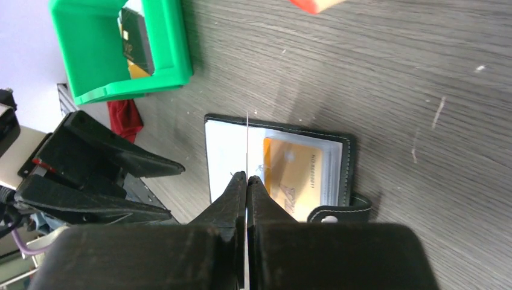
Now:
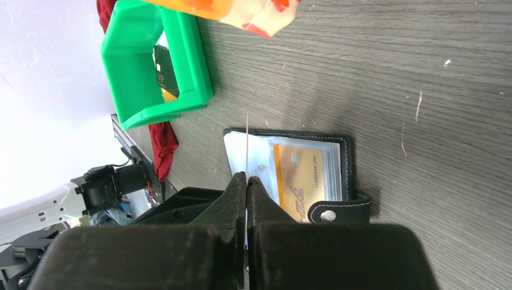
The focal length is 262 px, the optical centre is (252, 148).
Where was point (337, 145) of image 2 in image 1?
[340, 144]
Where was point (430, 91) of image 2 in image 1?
[454, 97]
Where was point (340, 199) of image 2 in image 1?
[336, 202]
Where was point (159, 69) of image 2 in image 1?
[126, 37]
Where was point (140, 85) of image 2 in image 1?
[100, 54]
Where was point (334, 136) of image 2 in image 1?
[336, 134]
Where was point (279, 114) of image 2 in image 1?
[271, 104]
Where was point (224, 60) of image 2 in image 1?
[209, 36]
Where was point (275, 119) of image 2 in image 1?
[266, 109]
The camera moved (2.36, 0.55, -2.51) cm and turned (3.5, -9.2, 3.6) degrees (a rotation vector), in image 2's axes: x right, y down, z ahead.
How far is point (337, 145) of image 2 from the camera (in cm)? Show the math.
Same point in image 1: (340, 144)
Lens distortion: small
Corrected for the turn = (340, 144) rotated by (-3.5, 9.2, -3.6) degrees = (390, 153)
Disparity in x = 390 - 337 = 53 px
Pixels from centre = 390 - 252 = 138 px
Depth = (focal length * move right - pixels from centre * move ahead) / disparity = (262 * 2.36 - 138 * (-2.51)) / 53 = (618.32 - (-346.38)) / 53 = 964.7 / 53 = 18.2 cm
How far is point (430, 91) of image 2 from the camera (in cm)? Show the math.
Same point in image 1: (454, 97)
Lens distortion: small
Corrected for the turn = (454, 97) rotated by (-3.5, 9.2, -3.6) degrees = (524, 91)
Disparity in x = 524 - 430 = 94 px
Pixels from centre = 524 - 252 = 272 px
Depth = (focal length * move right - pixels from centre * move ahead) / disparity = (262 * 2.36 - 272 * (-2.51)) / 94 = (618.32 - (-682.72)) / 94 = 1301.04 / 94 = 13.8 cm
